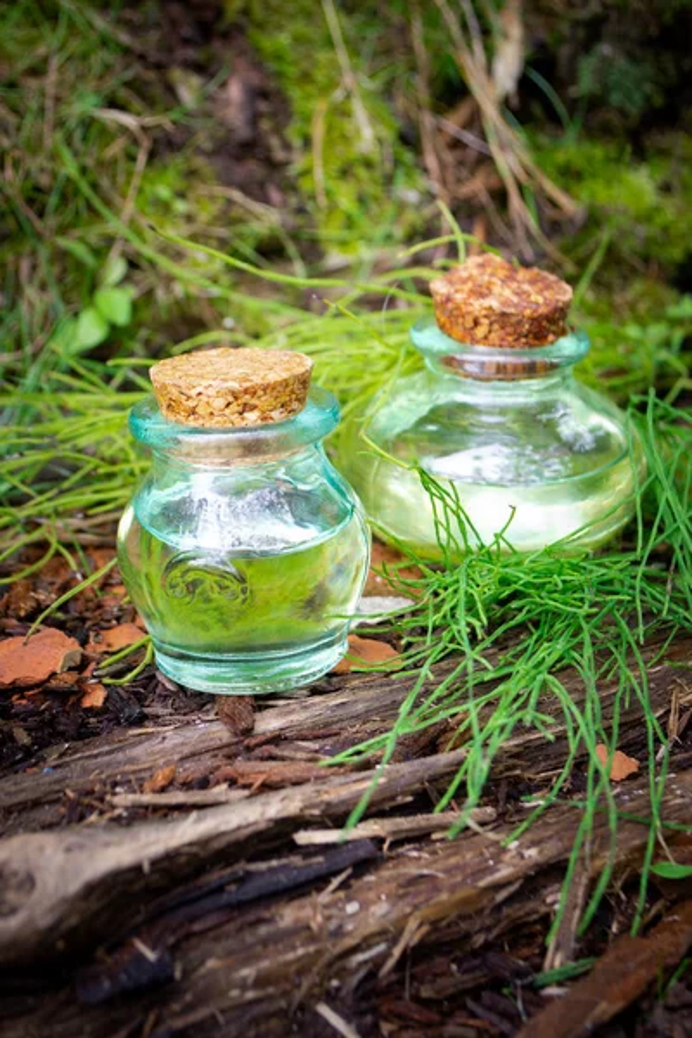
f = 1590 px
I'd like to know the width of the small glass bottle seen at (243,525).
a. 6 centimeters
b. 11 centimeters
a. 6 centimeters
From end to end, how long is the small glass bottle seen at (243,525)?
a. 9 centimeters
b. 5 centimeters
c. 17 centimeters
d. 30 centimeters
a. 9 centimeters
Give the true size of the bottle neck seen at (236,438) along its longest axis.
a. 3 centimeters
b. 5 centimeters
b. 5 centimeters
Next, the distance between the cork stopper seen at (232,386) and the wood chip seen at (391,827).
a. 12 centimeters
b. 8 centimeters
a. 12 centimeters
